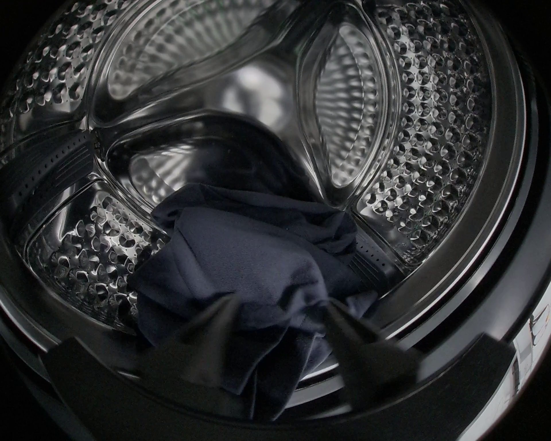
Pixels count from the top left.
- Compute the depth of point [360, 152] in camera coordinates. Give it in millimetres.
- approximately 235 millimetres
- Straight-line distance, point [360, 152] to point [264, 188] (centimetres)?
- approximately 18.8 centimetres
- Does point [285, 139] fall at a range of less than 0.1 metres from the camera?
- nope
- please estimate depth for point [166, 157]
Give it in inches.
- approximately 6.7 inches
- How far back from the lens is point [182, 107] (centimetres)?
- approximately 13.7 centimetres
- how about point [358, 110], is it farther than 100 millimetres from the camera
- yep
